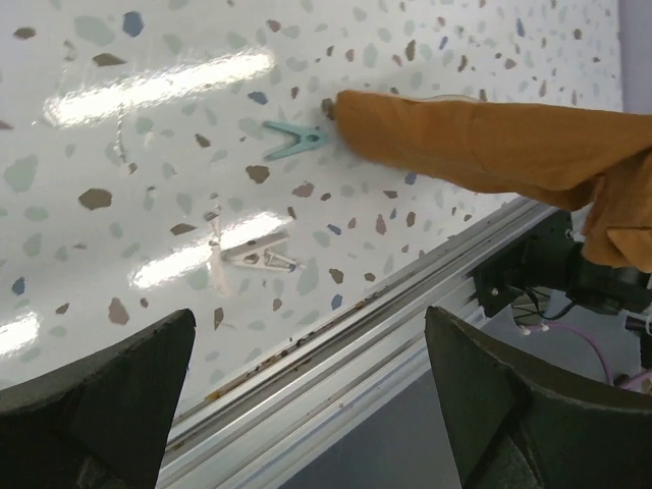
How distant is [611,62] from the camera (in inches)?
22.69

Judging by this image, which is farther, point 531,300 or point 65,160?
point 531,300

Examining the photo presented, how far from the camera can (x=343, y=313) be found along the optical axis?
0.384 meters

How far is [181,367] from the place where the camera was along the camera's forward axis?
5.23 inches

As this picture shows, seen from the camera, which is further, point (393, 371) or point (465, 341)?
point (393, 371)

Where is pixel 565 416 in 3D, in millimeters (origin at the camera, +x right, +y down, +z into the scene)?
(37, 27, 63)

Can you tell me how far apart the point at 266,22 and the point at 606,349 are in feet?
2.415

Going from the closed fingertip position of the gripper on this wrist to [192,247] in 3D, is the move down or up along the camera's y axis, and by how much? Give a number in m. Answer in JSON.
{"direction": "up", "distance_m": 0.025}

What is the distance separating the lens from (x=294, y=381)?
1.193 feet

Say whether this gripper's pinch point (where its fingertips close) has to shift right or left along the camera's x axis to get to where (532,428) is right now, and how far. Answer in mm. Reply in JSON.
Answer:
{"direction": "right", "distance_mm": 45}

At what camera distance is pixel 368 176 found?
376mm

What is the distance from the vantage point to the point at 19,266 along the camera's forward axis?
0.808ft

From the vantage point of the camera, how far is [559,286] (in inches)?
18.28

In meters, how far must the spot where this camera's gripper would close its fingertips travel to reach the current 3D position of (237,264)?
0.186

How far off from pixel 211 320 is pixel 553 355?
20.52 inches

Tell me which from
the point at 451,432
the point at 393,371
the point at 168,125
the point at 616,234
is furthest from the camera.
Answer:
the point at 393,371

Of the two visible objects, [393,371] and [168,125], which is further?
[393,371]

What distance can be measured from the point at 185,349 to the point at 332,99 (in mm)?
270

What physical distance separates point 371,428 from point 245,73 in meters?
0.361

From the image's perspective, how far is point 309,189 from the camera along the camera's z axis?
34.5cm

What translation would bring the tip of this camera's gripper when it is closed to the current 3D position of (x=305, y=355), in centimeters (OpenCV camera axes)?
(-1.7, 7.5, 21.9)

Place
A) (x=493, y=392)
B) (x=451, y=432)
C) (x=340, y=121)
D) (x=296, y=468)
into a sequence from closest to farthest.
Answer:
(x=493, y=392) < (x=451, y=432) < (x=340, y=121) < (x=296, y=468)

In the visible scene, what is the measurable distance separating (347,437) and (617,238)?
1.008 ft

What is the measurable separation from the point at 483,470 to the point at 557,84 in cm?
56.0

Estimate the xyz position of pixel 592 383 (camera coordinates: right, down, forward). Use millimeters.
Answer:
(52, 27, 79)

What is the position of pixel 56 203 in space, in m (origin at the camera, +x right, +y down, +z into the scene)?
(-0.177, -0.029, 0.252)

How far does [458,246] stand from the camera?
45.6 cm
